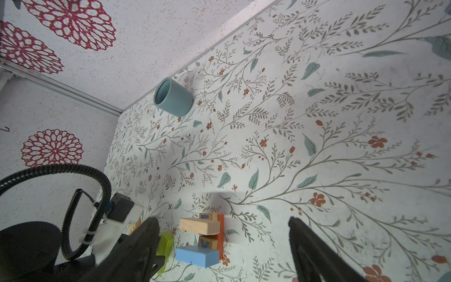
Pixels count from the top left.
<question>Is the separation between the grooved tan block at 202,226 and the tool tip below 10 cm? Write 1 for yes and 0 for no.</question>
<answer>0</answer>
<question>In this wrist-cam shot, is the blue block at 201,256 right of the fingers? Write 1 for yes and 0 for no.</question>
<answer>0</answer>
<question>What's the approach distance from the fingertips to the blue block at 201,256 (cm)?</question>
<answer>5.6 cm.</answer>
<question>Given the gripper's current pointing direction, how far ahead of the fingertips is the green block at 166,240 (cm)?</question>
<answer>13.4 cm.</answer>
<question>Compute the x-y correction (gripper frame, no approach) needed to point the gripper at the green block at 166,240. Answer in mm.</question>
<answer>112 mm to the left, 227 mm down.</answer>
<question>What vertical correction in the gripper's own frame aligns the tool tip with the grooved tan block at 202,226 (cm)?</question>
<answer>11.4 cm down.</answer>
